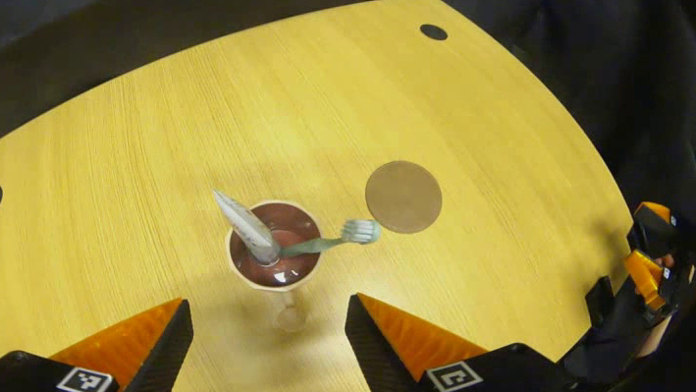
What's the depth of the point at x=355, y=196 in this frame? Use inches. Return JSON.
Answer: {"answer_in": 13.7}
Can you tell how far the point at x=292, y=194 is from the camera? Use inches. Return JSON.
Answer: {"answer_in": 13.2}
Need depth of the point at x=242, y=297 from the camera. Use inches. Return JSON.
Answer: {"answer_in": 11.2}
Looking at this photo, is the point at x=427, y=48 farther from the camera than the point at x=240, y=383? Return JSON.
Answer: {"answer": true}
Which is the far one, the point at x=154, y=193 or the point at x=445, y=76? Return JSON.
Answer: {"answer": "point at x=445, y=76"}
